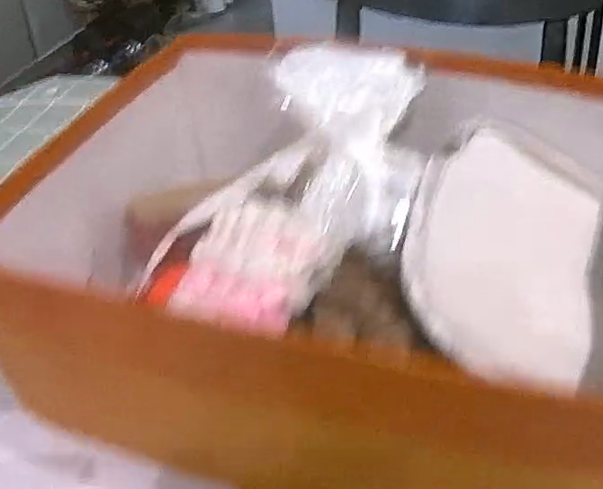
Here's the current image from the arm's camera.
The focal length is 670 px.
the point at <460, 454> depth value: 20 cm
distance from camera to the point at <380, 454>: 22 cm
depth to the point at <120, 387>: 27 cm
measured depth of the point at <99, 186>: 37 cm
